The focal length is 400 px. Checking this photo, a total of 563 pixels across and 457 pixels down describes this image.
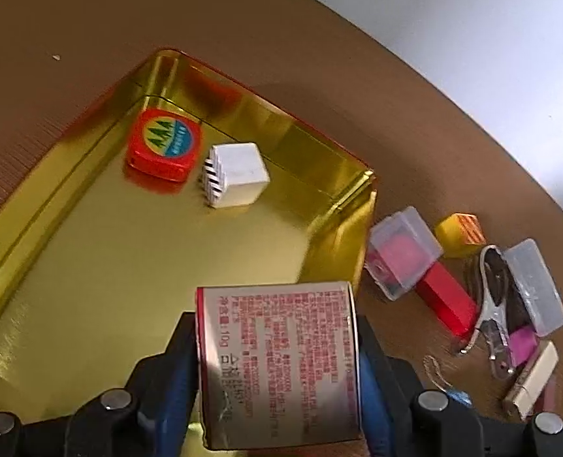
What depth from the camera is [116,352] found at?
0.715 feet

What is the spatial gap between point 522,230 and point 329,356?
0.481 meters

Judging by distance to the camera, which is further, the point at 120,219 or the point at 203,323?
the point at 120,219

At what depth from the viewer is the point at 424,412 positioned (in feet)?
0.244

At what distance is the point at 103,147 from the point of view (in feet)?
0.878

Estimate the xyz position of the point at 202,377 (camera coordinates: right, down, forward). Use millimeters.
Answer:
(-21, 40, 102)

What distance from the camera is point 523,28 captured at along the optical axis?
39.7 centimetres

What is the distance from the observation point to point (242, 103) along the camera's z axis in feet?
0.985

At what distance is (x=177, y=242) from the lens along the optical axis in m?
0.266

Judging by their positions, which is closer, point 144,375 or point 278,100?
point 144,375

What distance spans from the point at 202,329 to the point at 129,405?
3.3 centimetres

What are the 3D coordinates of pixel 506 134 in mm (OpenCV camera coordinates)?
(330, -134, 513)

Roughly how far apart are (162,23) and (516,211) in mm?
490

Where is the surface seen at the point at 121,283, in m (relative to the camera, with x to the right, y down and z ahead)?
(-0.100, 0.035, 0.238)

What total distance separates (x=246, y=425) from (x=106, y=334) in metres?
0.154

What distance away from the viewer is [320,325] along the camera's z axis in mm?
105

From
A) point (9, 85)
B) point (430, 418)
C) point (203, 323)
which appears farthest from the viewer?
point (9, 85)

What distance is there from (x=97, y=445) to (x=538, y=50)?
572 millimetres

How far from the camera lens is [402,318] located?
1.047 feet

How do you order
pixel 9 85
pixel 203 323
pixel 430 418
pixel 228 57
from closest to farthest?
1. pixel 430 418
2. pixel 203 323
3. pixel 9 85
4. pixel 228 57

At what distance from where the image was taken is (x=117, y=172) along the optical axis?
0.877ft

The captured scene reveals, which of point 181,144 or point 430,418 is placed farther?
point 181,144

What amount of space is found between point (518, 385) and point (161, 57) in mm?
433
